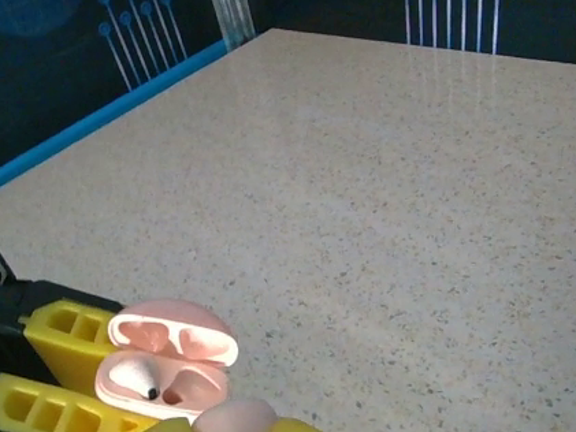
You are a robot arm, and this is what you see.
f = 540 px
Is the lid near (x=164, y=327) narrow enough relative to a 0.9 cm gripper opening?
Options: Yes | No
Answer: No
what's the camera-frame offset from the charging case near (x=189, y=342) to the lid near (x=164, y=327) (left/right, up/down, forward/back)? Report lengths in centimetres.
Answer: 0.8 cm left, 0.6 cm up and 0.3 cm back.
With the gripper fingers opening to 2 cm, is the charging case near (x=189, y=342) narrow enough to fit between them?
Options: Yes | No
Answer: No
